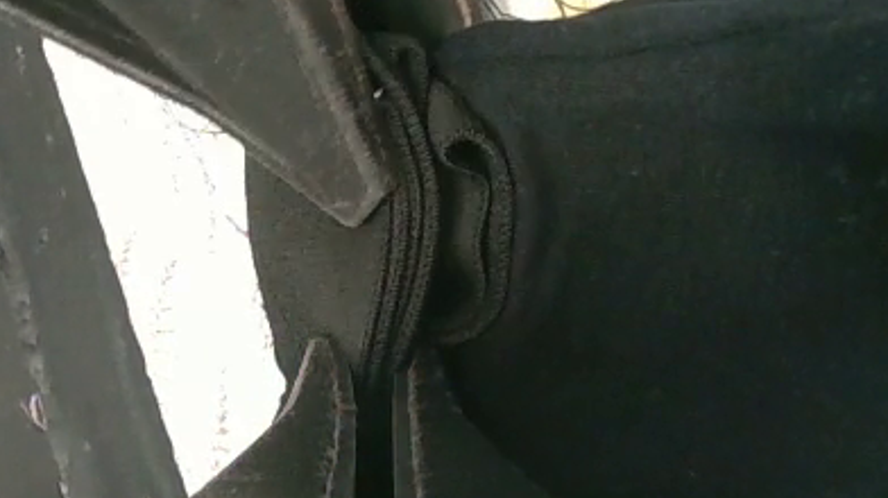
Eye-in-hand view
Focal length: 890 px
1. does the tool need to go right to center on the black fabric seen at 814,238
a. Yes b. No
a. Yes
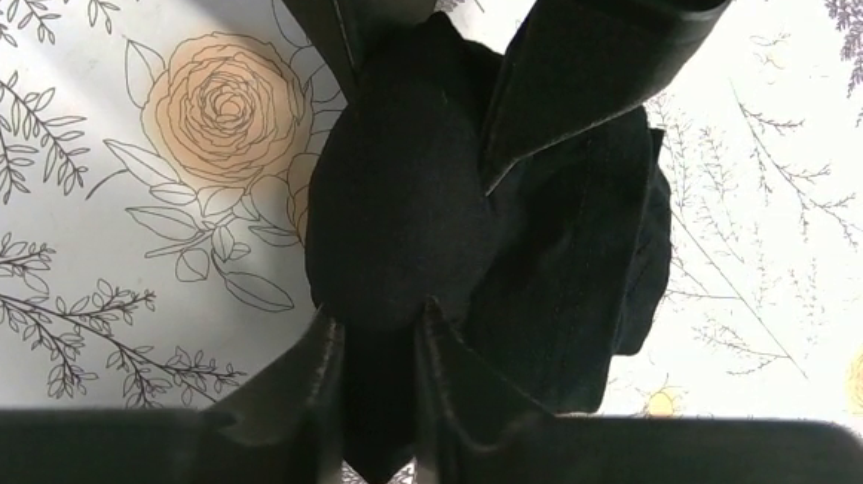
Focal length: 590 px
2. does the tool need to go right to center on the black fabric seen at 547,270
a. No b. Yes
b. Yes
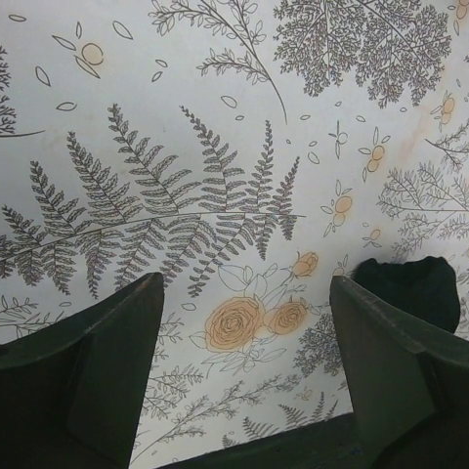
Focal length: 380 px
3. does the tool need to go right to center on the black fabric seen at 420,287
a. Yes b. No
a. Yes
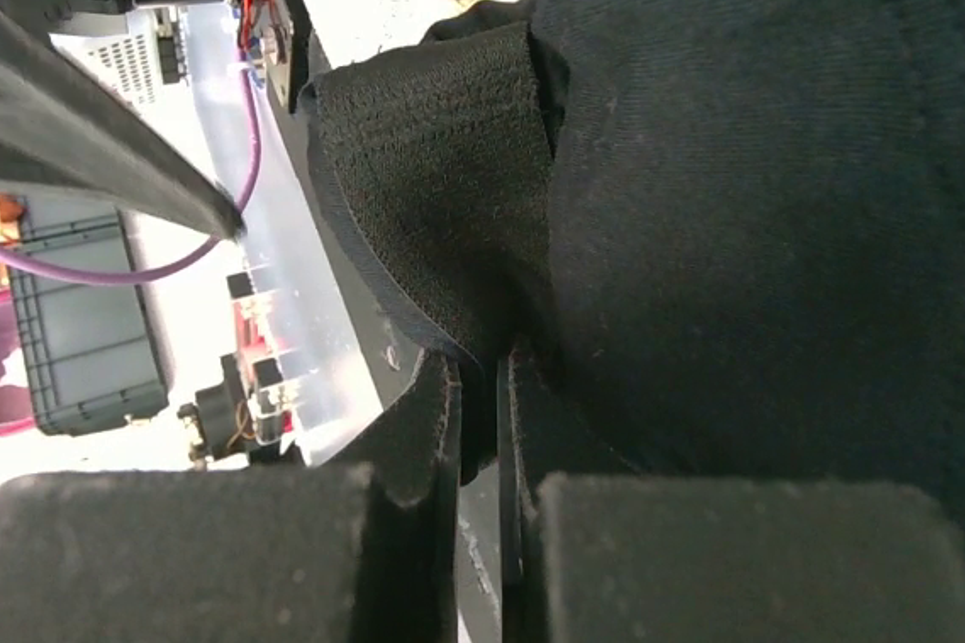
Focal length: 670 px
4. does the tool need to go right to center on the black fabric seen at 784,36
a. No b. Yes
b. Yes
